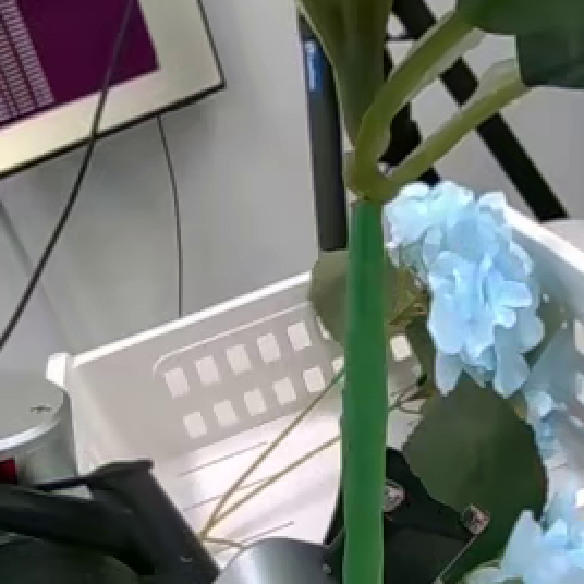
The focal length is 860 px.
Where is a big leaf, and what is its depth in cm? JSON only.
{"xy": [471, 441], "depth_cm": 40.6}
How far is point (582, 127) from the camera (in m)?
2.308
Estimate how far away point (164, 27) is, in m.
1.814
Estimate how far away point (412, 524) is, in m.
0.123
